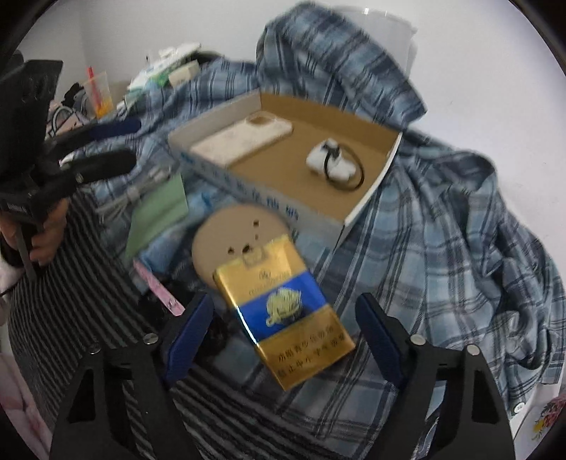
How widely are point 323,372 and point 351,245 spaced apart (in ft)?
0.358

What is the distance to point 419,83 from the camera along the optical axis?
0.265 metres

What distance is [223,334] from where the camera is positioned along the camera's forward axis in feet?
0.440

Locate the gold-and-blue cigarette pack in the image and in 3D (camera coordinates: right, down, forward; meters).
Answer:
[286,318], at (0.003, 0.047, 0.120)

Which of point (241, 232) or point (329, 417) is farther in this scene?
point (241, 232)

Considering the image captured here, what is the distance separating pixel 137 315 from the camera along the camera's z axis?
0.432 ft

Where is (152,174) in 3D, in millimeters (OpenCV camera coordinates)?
(-169, -82, 241)

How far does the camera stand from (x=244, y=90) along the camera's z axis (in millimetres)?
345

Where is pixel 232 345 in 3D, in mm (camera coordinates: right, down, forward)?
(-33, 74, 133)

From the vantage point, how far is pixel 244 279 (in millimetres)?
129

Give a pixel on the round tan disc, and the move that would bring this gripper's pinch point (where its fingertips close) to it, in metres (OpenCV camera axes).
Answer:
[226,230], offset (-0.046, -0.041, 0.044)

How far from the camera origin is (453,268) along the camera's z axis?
0.156m

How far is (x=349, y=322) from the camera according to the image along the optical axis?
0.470 feet

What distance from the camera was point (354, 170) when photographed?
0.216 meters

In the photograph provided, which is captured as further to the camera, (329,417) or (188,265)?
(188,265)

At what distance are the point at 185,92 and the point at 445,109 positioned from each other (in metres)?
0.502

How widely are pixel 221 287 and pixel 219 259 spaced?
0.114 feet

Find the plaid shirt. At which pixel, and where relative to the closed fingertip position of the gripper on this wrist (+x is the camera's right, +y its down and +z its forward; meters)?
(442,247), offset (0.156, -0.025, 0.042)

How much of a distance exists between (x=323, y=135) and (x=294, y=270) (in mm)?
229

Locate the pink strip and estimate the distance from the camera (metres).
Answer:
(159, 287), 0.132 metres

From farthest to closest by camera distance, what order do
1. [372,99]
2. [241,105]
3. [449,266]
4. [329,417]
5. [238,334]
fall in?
[241,105] → [372,99] → [449,266] → [238,334] → [329,417]
